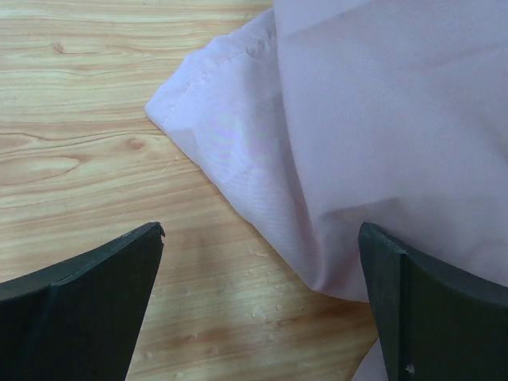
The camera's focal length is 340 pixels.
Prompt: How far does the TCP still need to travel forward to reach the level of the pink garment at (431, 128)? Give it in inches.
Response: 1 inch.

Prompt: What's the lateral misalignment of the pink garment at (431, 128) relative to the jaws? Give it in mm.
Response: Right by 69 millimeters.

